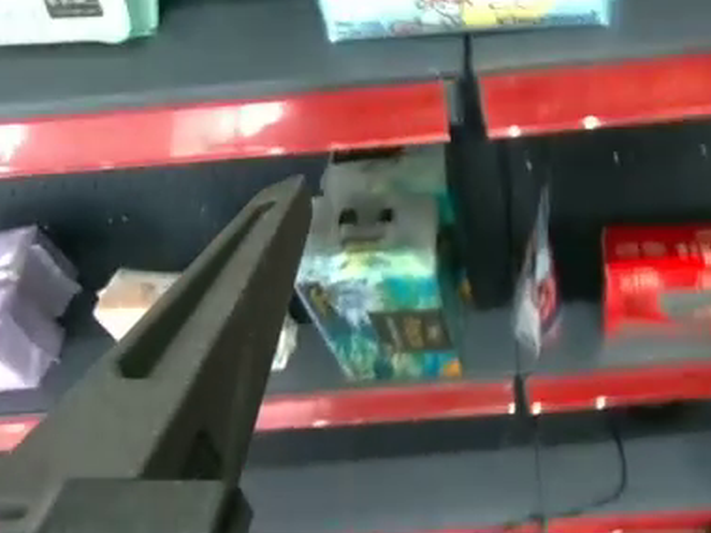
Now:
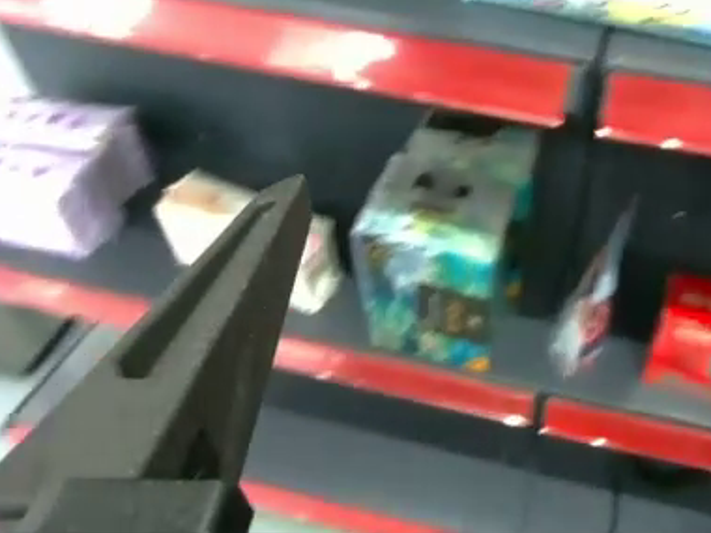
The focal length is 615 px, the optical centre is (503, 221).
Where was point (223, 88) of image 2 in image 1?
[125, 179]
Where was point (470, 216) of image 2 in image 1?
[400, 235]
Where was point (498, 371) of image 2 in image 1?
[472, 369]
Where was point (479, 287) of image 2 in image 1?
[429, 298]
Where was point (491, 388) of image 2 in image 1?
[470, 386]
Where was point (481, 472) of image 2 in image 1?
[490, 463]
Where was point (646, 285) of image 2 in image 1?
[580, 248]
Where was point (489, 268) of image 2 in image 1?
[432, 278]
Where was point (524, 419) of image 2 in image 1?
[512, 405]
